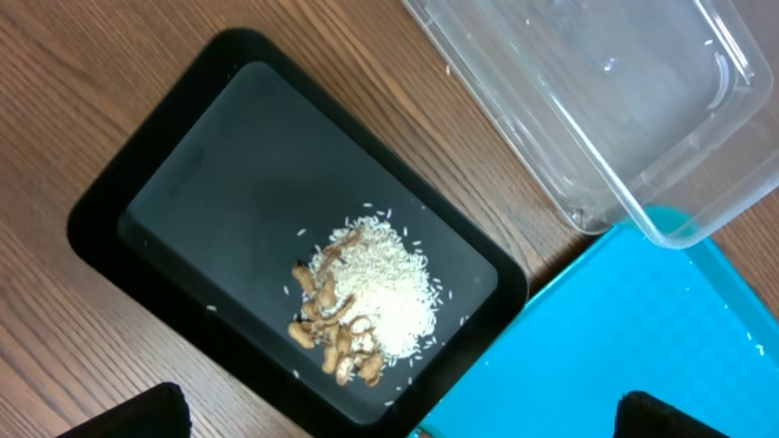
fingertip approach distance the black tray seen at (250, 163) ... 10 inches
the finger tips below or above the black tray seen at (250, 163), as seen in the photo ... below
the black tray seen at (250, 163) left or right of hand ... left
